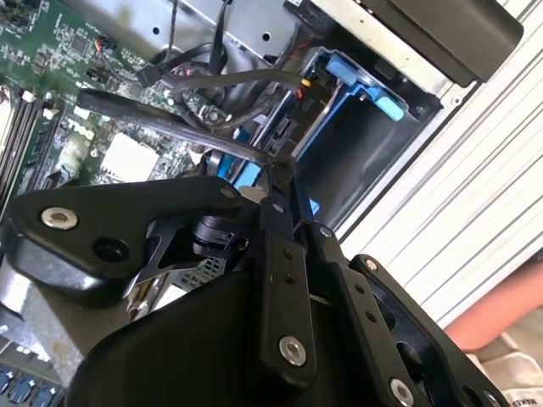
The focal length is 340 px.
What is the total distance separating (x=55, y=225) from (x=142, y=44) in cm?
28.9

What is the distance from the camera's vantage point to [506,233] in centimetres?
38.4

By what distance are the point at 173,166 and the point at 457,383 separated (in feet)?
1.008

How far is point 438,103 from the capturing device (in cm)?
16.9

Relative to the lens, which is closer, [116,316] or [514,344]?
[116,316]

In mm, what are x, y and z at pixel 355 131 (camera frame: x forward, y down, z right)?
(267, -56, 67)

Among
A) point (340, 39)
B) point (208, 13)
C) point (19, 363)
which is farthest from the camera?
point (19, 363)

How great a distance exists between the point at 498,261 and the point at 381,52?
0.360 metres

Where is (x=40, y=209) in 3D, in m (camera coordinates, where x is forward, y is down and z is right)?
(0.068, 0.001, -0.047)

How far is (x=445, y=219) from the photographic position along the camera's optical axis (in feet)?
1.239

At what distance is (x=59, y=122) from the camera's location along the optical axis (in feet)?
1.054

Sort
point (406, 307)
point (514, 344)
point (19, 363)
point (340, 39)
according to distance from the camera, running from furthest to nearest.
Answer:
point (514, 344)
point (19, 363)
point (340, 39)
point (406, 307)

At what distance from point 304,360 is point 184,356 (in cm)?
2.2

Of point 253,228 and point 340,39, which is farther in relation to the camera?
point 340,39

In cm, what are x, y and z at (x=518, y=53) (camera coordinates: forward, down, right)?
(30.5, -13.7, 22.8)

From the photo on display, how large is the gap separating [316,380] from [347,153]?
0.683 feet

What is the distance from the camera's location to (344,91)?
0.208m

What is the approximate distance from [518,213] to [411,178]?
5.20 inches

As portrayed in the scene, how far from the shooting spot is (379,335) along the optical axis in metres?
0.076

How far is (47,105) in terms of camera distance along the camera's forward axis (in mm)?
305

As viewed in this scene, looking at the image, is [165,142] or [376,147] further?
[165,142]

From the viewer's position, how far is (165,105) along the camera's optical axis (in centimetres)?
31.3

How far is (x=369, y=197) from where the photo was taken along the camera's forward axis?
18.9 cm
